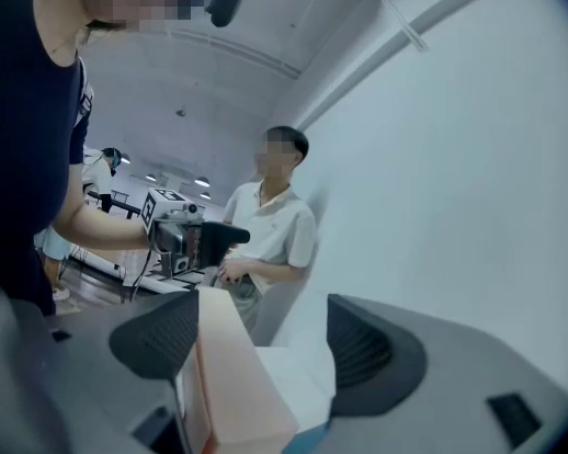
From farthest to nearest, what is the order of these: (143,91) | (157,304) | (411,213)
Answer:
1. (143,91)
2. (411,213)
3. (157,304)

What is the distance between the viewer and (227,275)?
62.6 cm

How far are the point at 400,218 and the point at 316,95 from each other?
4.135 ft

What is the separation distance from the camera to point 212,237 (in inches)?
11.29

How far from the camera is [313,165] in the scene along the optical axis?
993 millimetres

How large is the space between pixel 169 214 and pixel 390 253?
1.751 feet

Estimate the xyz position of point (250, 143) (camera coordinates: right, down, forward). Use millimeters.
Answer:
(-840, -2186, 3909)

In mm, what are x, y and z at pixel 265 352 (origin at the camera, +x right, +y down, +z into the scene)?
(-59, 501, 578)

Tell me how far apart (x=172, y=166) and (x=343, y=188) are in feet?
21.966

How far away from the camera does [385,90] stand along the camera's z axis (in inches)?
21.08

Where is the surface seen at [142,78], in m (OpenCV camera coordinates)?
(-2.708, -2.894, 1.764)

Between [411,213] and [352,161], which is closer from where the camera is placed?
[411,213]

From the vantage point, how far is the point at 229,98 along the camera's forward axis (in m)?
2.518

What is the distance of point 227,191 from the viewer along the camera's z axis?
6.011 metres

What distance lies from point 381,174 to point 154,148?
6543 mm

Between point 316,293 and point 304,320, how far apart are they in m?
0.128

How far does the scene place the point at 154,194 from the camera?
229 mm

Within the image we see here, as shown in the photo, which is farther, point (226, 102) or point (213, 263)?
point (226, 102)

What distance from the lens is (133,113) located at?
2647 millimetres

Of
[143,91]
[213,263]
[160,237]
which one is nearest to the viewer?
[160,237]

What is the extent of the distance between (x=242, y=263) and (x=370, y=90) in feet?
3.324

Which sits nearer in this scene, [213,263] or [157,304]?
[157,304]

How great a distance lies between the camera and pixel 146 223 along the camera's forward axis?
226 millimetres
